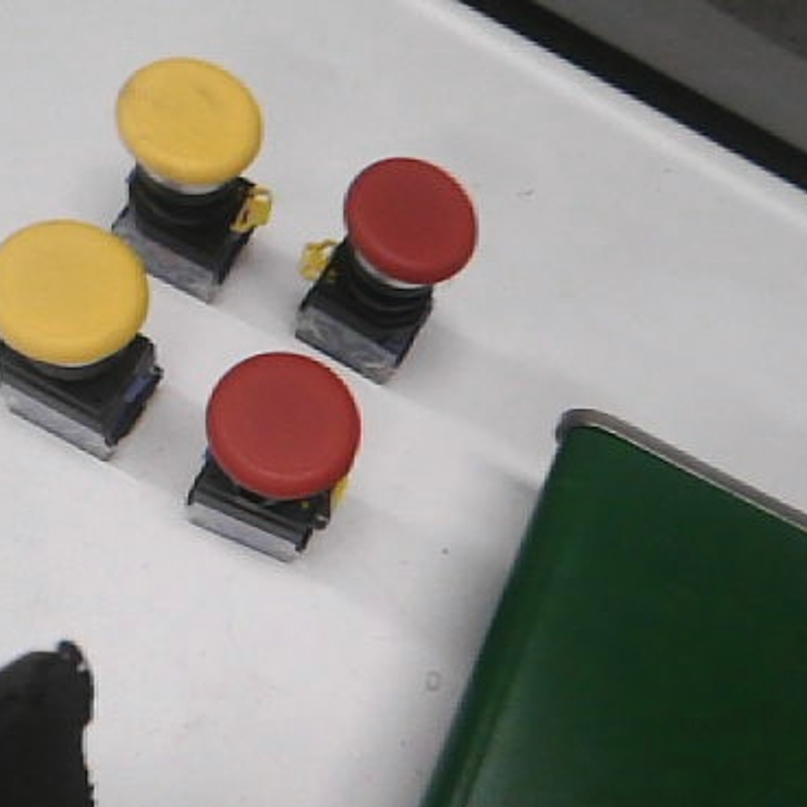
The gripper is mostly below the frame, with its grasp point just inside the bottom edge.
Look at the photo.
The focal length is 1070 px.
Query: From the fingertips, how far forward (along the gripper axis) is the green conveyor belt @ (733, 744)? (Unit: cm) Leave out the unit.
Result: 13.9
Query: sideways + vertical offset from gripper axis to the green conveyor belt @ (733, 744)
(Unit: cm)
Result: 7.0 to the right and 9.0 down
